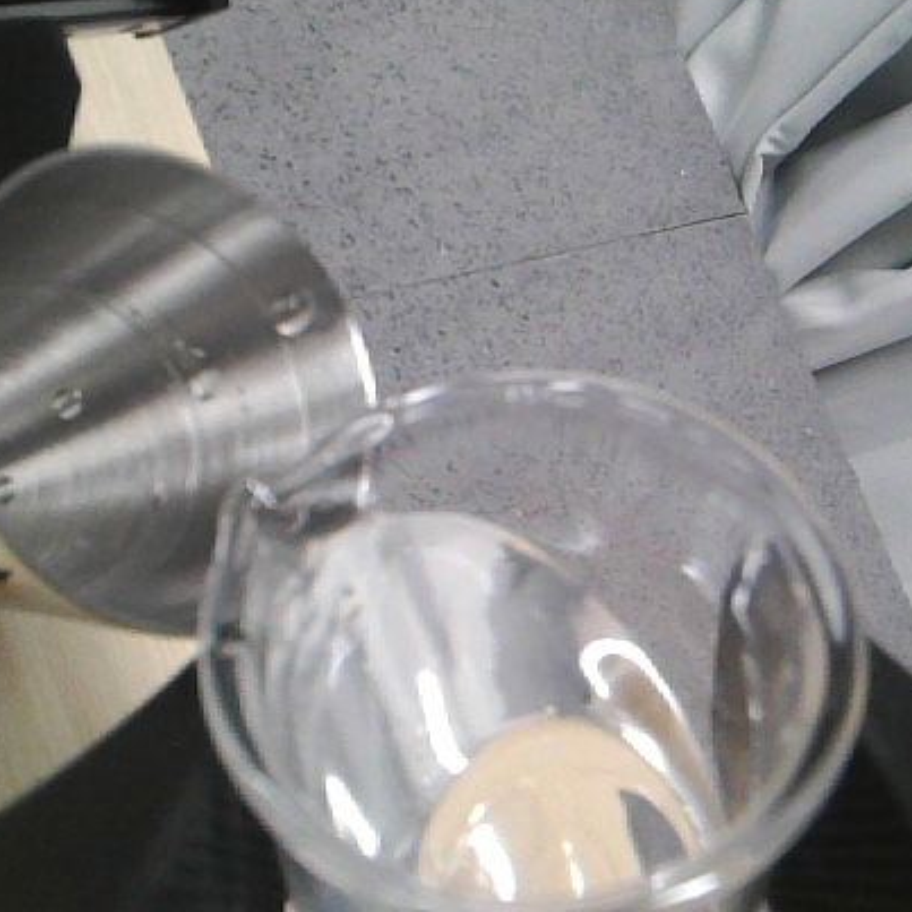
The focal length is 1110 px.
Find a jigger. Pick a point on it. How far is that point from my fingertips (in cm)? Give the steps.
Where the fingertips would meet: at (544, 646), depth ≈ 11.7 cm
Jigger: at (134, 340), depth ≈ 11.2 cm
Forward = object depth − fingertip depth = 11.2 − 11.7 = -0.5 cm
Right of the fingertips ≈ -4.1 cm
Down from the fingertips ≈ -3.2 cm
Total distance = √(forward² + right² + down²) = √((-0.5)² + (-4.1)² + (-3.2)²) = 5.2 cm
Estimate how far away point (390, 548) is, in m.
0.111
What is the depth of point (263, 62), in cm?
33.1
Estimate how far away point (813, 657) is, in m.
0.092
